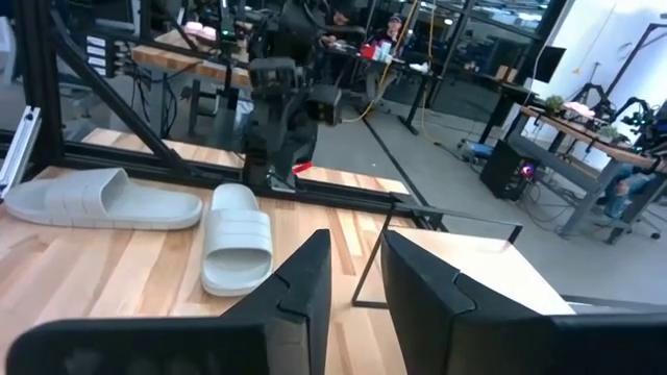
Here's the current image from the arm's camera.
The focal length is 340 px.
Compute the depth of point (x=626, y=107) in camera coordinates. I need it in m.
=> 3.15m
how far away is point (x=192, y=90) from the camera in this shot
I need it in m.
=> 2.66m
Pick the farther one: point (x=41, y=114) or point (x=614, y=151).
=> point (x=614, y=151)
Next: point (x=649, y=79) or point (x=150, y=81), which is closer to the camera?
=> point (x=150, y=81)
